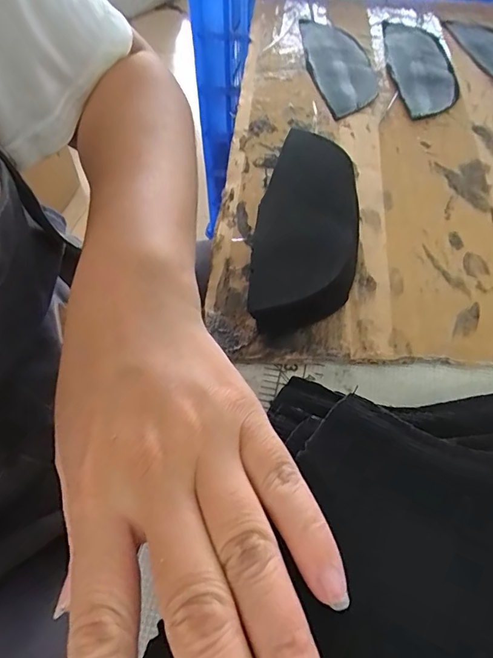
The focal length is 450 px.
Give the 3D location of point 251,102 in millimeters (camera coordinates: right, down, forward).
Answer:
(4, -156, 313)

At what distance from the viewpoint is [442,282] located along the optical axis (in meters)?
0.22

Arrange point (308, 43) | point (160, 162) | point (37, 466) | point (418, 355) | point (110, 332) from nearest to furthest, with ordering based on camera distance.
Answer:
point (110, 332) < point (418, 355) < point (160, 162) < point (37, 466) < point (308, 43)

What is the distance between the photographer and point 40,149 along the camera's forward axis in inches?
10.42

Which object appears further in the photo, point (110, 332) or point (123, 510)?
point (110, 332)

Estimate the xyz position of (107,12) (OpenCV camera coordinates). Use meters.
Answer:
(-0.080, -0.181, 0.260)

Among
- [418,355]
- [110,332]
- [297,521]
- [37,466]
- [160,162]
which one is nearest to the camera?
[297,521]

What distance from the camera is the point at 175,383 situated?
150mm

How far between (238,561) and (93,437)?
0.06 meters

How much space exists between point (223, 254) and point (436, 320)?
4.27 inches

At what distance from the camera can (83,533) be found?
0.13m

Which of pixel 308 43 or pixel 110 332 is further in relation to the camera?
pixel 308 43

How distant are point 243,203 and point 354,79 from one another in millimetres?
155

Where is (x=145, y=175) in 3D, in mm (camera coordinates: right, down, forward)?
(-48, -73, 215)

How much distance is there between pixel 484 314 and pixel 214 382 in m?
0.14

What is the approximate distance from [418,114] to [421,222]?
106mm

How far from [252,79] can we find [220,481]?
0.30 meters

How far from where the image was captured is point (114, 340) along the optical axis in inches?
6.32

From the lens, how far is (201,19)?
0.51 m

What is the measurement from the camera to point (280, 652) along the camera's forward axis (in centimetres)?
11.1

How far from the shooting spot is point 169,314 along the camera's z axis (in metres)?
0.17

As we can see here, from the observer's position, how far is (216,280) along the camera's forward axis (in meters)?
0.23

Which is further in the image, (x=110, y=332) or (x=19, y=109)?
(x=19, y=109)
